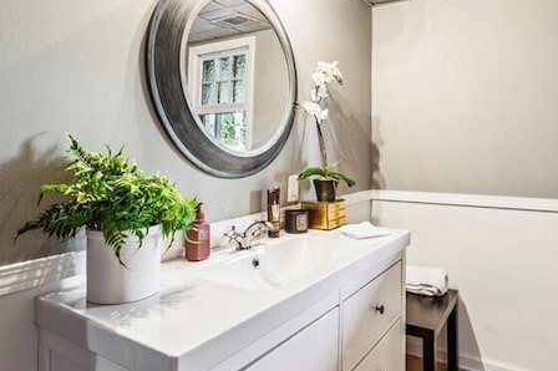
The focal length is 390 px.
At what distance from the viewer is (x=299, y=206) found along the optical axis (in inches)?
70.7

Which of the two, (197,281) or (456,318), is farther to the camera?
(456,318)

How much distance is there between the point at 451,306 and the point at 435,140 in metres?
0.95

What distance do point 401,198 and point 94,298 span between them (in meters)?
1.89

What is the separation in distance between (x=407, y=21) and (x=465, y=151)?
882mm

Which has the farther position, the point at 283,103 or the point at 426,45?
the point at 426,45

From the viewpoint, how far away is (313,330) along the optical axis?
1.07 metres

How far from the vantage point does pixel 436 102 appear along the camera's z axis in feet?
7.41

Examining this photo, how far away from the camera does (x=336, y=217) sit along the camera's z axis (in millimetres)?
1813

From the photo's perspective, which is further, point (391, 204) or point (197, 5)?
point (391, 204)

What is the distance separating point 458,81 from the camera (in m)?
2.18

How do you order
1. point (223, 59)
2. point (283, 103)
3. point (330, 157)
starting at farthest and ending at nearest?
point (330, 157)
point (283, 103)
point (223, 59)

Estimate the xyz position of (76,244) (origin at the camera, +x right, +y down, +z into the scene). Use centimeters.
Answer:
(-52, 15, 109)

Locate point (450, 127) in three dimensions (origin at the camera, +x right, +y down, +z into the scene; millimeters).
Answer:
(1018, -344, 2222)

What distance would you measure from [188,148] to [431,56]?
1.66 m

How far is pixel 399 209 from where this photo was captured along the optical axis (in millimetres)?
2424

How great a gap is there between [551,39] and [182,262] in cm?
208

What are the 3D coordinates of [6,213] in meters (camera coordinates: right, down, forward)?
(-0.61, 0.06, 0.97)

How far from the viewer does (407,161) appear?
7.81ft

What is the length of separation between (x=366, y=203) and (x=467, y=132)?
2.44 ft

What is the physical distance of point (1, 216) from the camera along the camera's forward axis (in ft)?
3.15

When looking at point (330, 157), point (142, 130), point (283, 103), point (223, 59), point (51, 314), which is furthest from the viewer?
point (330, 157)

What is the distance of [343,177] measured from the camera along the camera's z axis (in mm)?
1834
